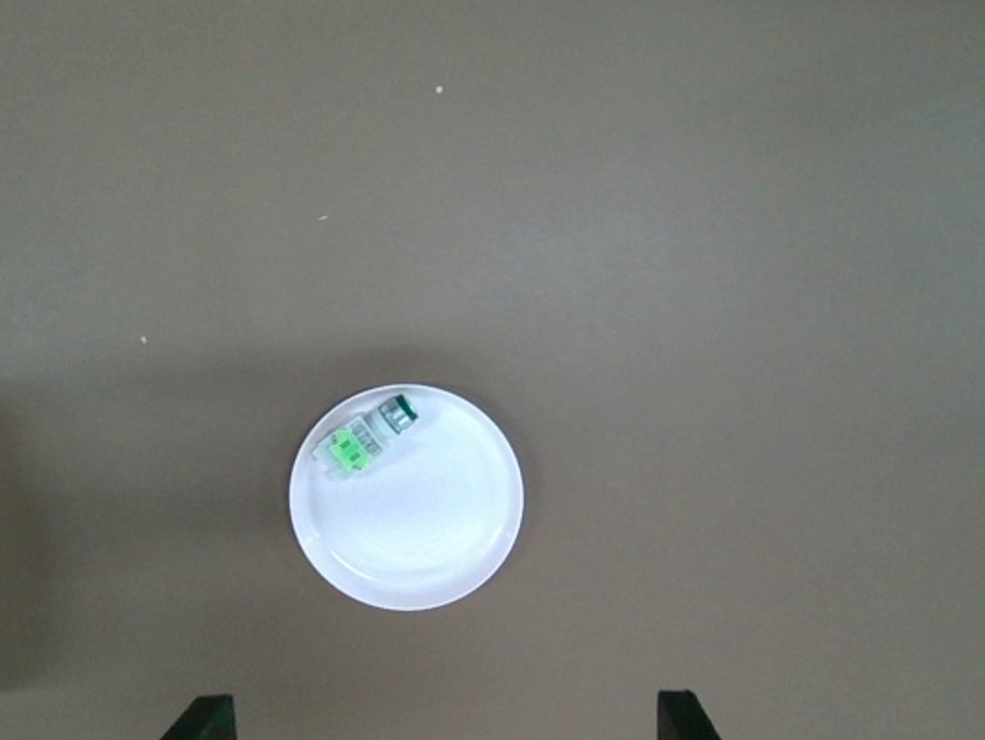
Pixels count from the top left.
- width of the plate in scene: 18.4 cm
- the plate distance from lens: 58.4 cm
